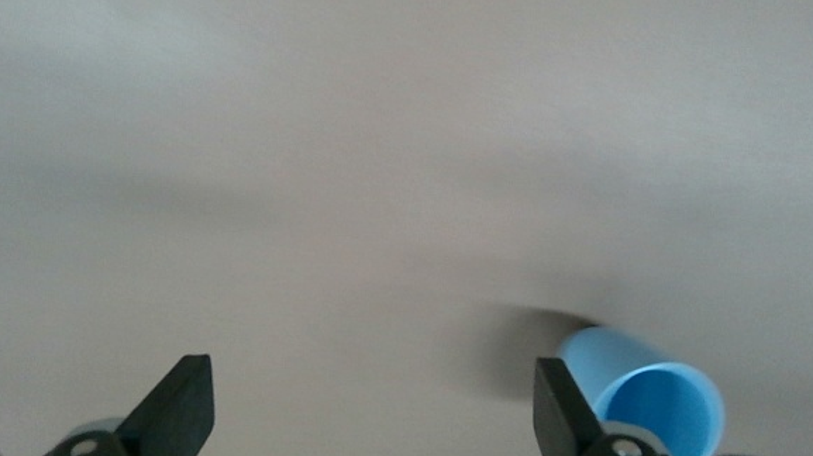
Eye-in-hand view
how far is the blue cup at (671, 399) in front of gripper along the direction its pointing
(a) 297 mm
(b) 192 mm
Answer:
(b) 192 mm
For alignment with the blue cup at (671, 399), is a left correction of the hand required?
(a) Yes
(b) No
Answer:
(b) No
Report the blue cup at (671, 399)'s offset above or below the gripper's aim line in the end effector's frame.
(a) 100 mm up
(b) 100 mm down
Answer:
(b) 100 mm down
